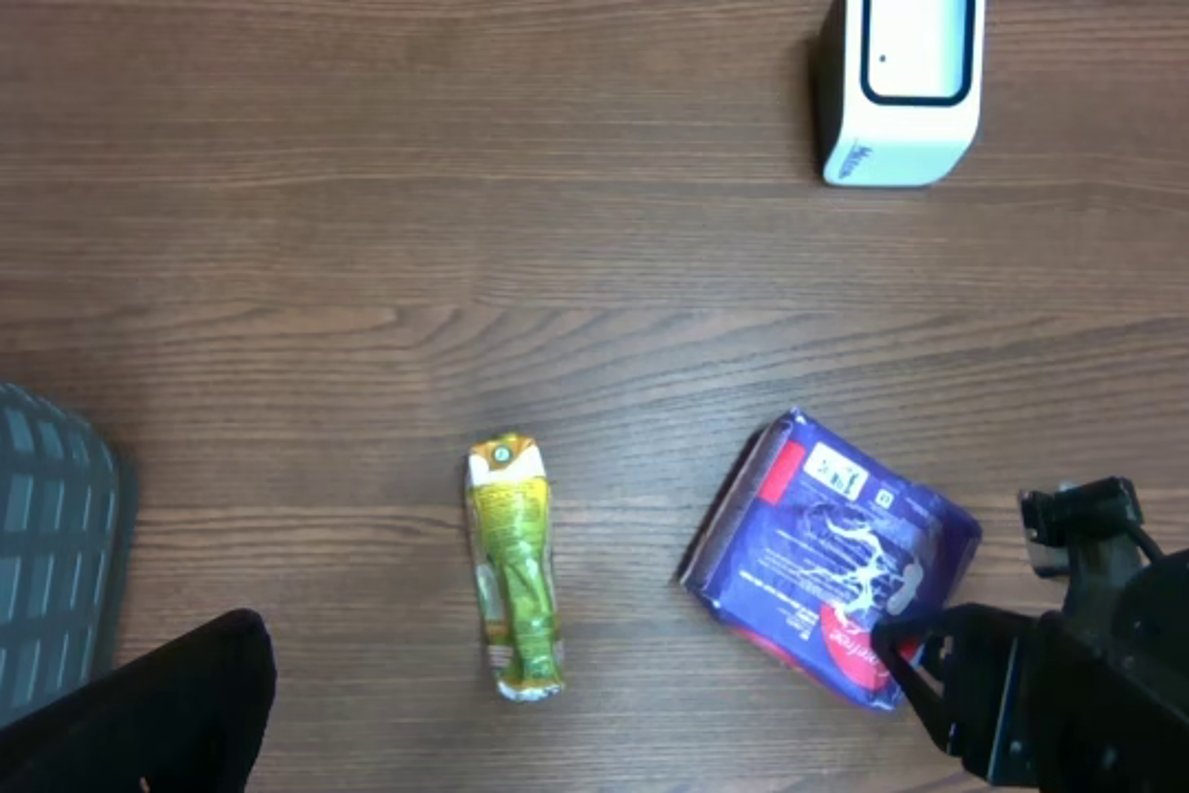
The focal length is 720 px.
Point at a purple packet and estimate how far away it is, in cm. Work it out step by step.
Location: (835, 547)
Endpoints: (777, 654), (888, 469)
Size in the image = √((888 - 777)² + (654 - 469)²) = 216 px
Actual size ≈ 11.7 cm
Distance from the camera = focal length · actual size / size in the image = 720 · 11.7 / 216 = 39.0 cm
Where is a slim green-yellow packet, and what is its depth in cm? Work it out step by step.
Location: (507, 483)
Endpoints: (503, 437), (525, 698)
Size in the image = √((525 - 503)² + (698 - 437)²) = 262 px
Actual size ≈ 13.5 cm
Distance from the camera = focal length · actual size / size in the image = 720 · 13.5 / 262 = 37.1 cm
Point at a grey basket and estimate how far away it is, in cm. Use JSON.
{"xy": [31, 487], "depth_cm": 31.2}
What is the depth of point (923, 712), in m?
0.330
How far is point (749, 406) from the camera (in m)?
0.457
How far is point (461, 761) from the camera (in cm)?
40.2
